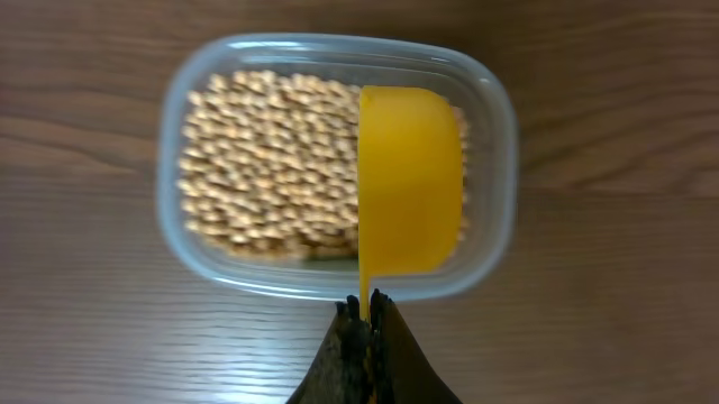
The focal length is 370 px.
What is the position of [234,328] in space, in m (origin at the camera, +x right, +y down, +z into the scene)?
(-0.079, 0.083, 0.235)

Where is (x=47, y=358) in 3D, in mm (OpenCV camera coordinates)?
(-198, 102, 232)

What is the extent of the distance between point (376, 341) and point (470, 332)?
0.611 ft

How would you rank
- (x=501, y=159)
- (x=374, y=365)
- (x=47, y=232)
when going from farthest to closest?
(x=47, y=232) → (x=501, y=159) → (x=374, y=365)

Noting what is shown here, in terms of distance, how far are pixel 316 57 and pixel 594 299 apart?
232 millimetres

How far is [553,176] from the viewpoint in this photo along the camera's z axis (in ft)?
0.79

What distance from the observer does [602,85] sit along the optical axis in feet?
0.79

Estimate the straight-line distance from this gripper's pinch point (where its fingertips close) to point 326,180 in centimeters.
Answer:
10.6

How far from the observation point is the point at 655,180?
0.24 meters

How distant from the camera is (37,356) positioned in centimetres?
23.2

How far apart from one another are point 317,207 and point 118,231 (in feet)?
0.47

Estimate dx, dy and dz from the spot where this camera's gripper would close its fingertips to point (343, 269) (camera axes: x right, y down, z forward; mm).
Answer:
(-6, -2, 78)

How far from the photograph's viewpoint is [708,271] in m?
0.24

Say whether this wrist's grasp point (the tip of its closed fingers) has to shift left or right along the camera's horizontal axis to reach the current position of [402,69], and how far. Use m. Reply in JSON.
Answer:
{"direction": "right", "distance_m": 0.022}

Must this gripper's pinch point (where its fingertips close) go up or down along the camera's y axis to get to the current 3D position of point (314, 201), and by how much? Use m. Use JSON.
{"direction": "up", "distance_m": 0.034}

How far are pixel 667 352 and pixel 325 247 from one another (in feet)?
0.80

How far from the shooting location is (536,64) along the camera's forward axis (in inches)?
9.46

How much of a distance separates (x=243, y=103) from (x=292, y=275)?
0.09 metres

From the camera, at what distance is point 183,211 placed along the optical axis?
0.542ft

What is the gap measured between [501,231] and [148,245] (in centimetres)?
21.2

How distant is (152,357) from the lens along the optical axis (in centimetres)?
23.4

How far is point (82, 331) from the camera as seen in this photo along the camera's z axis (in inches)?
9.17

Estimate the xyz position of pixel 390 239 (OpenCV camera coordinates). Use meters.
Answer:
(0.009, 0.010, 0.094)

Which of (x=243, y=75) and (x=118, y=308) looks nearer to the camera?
(x=243, y=75)

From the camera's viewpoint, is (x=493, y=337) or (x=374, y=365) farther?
(x=493, y=337)

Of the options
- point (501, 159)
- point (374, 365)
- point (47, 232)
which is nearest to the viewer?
point (374, 365)

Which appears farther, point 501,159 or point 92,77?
point 92,77
